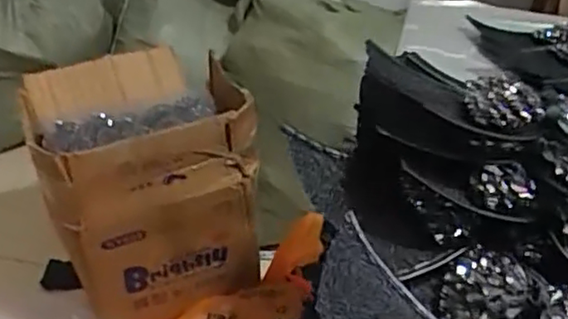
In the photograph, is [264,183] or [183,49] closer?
[264,183]

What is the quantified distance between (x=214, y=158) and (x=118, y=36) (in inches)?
26.08

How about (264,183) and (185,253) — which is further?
(264,183)

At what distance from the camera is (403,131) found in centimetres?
34.0

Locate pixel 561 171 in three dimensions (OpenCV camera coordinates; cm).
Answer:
(14.7, 0.6, 33.1)

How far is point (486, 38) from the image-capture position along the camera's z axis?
650 millimetres

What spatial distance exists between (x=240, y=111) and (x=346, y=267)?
0.74 meters

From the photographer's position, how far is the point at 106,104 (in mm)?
1157

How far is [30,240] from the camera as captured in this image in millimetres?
1443

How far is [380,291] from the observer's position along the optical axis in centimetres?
31.0

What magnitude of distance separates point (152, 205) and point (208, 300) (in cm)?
20.8

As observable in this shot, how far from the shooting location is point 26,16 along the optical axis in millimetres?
1484

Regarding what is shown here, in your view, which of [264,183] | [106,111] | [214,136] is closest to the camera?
[214,136]

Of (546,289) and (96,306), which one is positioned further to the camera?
(96,306)

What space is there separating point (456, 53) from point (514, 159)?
1.013ft

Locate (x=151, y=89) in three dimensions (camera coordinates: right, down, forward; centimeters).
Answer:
(-24.1, -12.8, 123.1)

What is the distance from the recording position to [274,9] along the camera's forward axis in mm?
1354

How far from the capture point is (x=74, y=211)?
1.01 metres

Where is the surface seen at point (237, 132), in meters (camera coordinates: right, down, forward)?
(-0.073, -0.043, 1.048)

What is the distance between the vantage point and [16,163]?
159.5 centimetres

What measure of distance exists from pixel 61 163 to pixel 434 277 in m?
0.74

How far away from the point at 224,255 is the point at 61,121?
1.142 feet

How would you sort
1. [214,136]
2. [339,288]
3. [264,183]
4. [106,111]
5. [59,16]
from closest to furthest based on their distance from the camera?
[339,288] < [214,136] < [106,111] < [264,183] < [59,16]
